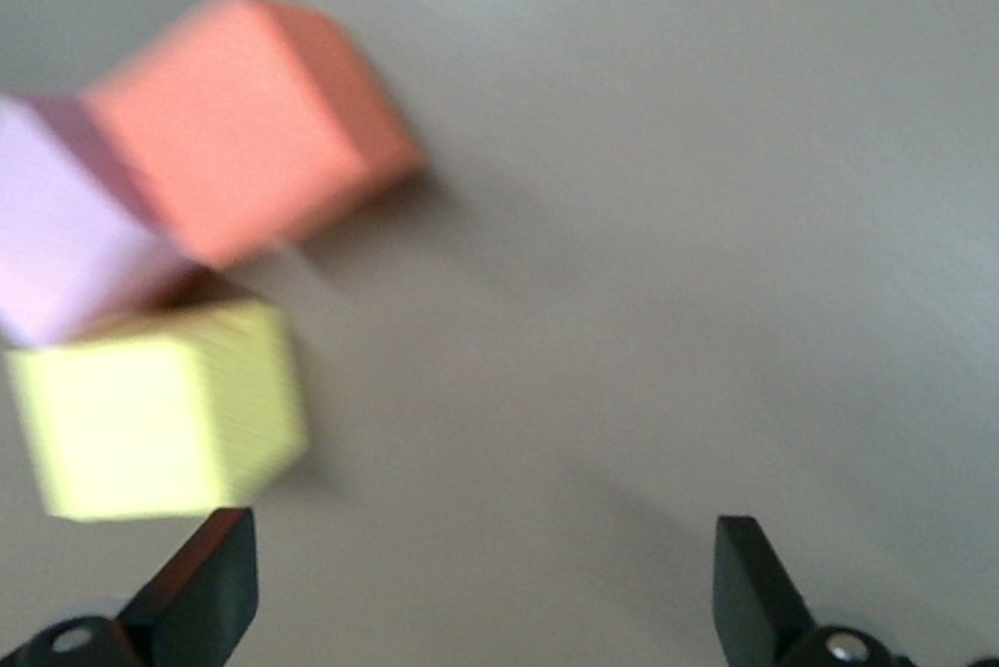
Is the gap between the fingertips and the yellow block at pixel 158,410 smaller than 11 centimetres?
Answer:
no
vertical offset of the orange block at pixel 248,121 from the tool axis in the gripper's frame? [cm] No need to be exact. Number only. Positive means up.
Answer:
10
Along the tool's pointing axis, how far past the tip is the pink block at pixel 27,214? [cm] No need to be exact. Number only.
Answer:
9
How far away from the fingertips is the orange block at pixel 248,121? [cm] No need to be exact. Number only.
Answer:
15
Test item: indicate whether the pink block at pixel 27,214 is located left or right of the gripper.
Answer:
left
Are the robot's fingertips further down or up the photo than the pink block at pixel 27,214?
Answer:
down
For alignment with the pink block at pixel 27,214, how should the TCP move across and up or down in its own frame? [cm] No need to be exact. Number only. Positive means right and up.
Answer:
[-15, 7]
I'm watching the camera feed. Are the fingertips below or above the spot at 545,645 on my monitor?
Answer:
above
